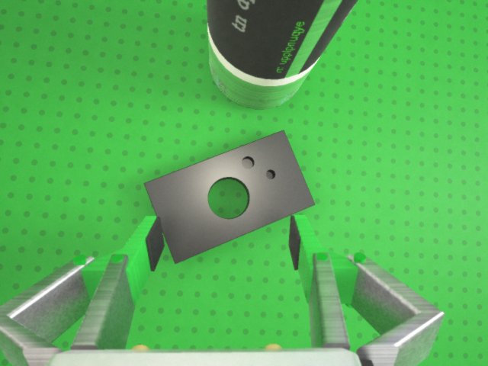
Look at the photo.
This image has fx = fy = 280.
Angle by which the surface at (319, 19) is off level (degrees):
90°
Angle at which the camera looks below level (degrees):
82°
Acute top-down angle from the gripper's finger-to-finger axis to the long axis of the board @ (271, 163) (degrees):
22°
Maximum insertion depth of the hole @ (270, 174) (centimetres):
1 cm
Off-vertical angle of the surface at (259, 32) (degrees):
0°
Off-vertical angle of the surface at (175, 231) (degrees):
90°
